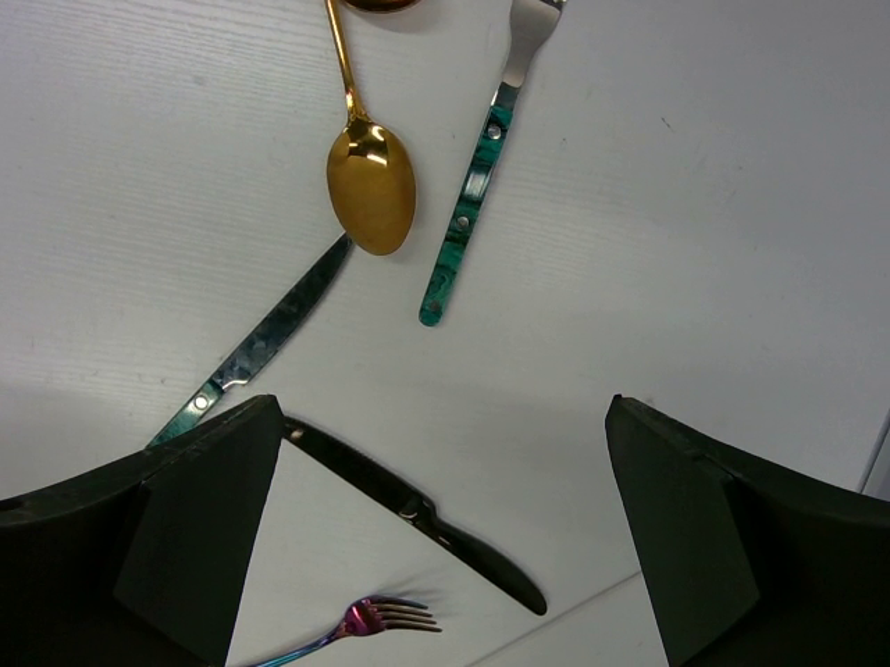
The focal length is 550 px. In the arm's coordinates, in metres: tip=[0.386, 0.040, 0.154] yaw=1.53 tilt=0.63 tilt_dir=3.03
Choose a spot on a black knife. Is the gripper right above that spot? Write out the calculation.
Black knife: pixel (417, 513)
Where the gripper would land: (431, 309)
Offset right in the image ≈ -0.010 m
Offset up in the image ≈ -0.123 m
Image right, in the arm's axes = (cos(yaw), sin(yaw)) = (cos(1.53), sin(1.53)) = (0.041, 0.999)
Image up, in the arm's axes = (-sin(yaw), cos(yaw)) = (-0.999, 0.041)
Move = offset right * image right + offset up * image up = -0.010 * (0.041, 0.999) + (-0.123) * (-0.999, 0.041) = (0.122, -0.015) m
Target = tip + move = (0.386, 0.040) + (0.122, -0.015) = (0.508, 0.025) m
Distance to move = sqrt(0.122^2 + (-0.015)^2) = 0.123 m
Lined up (within 0.02 m)? 0.123 >= 0.02, so no
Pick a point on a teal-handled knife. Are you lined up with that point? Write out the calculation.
Teal-handled knife: pixel (259, 346)
Where the gripper would land: (431, 309)
Offset right in the image ≈ -0.093 m
Offset up in the image ≈ -0.019 m
Image right, in the arm's axes = (cos(yaw), sin(yaw)) = (cos(1.53), sin(1.53)) = (0.041, 0.999)
Image up, in the arm's axes = (-sin(yaw), cos(yaw)) = (-0.999, 0.041)
Move = offset right * image right + offset up * image up = -0.093 * (0.041, 0.999) + (-0.019) * (-0.999, 0.041) = (0.015, -0.094) m
Target = tip + move = (0.386, 0.040) + (0.015, -0.094) = (0.401, -0.054) m
Distance to move = sqrt(0.015^2 + (-0.094)^2) = 0.095 m
Lined up (within 0.02 m)? 0.095 >= 0.02, so no
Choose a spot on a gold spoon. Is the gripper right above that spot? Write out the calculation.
Gold spoon: pixel (370, 184)
Where the gripper would land: (431, 309)
Offset right in the image ≈ -0.028 m
Offset up in the image ≈ 0.064 m
Image right, in the arm's axes = (cos(yaw), sin(yaw)) = (cos(1.53), sin(1.53)) = (0.041, 0.999)
Image up, in the arm's axes = (-sin(yaw), cos(yaw)) = (-0.999, 0.041)
Move = offset right * image right + offset up * image up = -0.028 * (0.041, 0.999) + 0.064 * (-0.999, 0.041) = (-0.065, -0.025) m
Target = tip + move = (0.386, 0.040) + (-0.065, -0.025) = (0.321, 0.015) m
Distance to move = sqrt((-0.065)^2 + (-0.025)^2) = 0.070 m
Lined up (within 0.02 m)? 0.070 >= 0.02, so no
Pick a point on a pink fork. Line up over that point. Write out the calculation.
Pink fork: pixel (358, 617)
Where the gripper would land: (431, 309)
Offset right in the image ≈ -0.049 m
Offset up in the image ≈ -0.195 m
Image right, in the arm's axes = (cos(yaw), sin(yaw)) = (cos(1.53), sin(1.53)) = (0.041, 0.999)
Image up, in the arm's axes = (-sin(yaw), cos(yaw)) = (-0.999, 0.041)
Move = offset right * image right + offset up * image up = -0.049 * (0.041, 0.999) + (-0.195) * (-0.999, 0.041) = (0.193, -0.057) m
Target = tip + move = (0.386, 0.040) + (0.193, -0.057) = (0.579, -0.017) m
Distance to move = sqrt(0.193^2 + (-0.057)^2) = 0.201 m
Lined up to begin with (within 0.02 m)? 0.201 >= 0.02, so no
